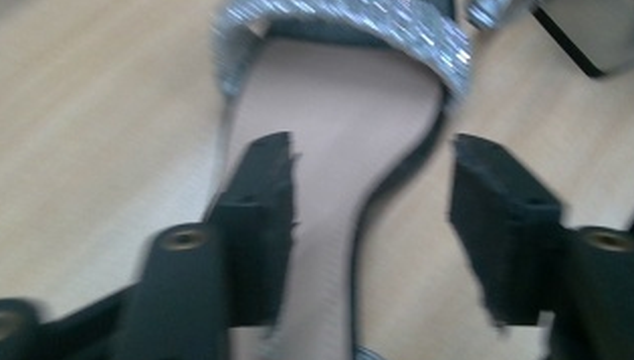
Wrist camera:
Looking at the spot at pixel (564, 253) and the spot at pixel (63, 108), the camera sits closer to the spot at pixel (564, 253).
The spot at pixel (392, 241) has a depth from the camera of 6.7 inches.
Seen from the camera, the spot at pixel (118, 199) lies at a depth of 6.9 inches.
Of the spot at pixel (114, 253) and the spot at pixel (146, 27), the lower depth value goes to the spot at pixel (114, 253).
